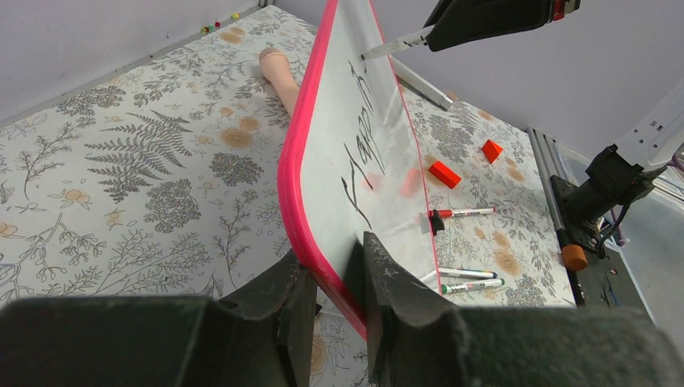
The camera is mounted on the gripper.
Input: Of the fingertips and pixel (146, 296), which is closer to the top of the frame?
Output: The fingertips are nearer the top of the frame than pixel (146, 296).
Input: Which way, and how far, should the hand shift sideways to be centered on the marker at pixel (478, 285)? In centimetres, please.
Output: In the left-right direction, the marker at pixel (478, 285) is displaced from the claw by 16.9 centimetres right.
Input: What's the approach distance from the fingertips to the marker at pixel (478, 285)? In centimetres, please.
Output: The along-axis distance from the fingertips to the marker at pixel (478, 285) works out to 10.9 centimetres.
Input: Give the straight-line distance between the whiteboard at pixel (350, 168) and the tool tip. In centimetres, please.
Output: The gap between the jaw tips and the whiteboard at pixel (350, 168) is about 3.5 centimetres.
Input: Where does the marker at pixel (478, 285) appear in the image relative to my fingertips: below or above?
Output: In the image, the marker at pixel (478, 285) is below the fingertips.
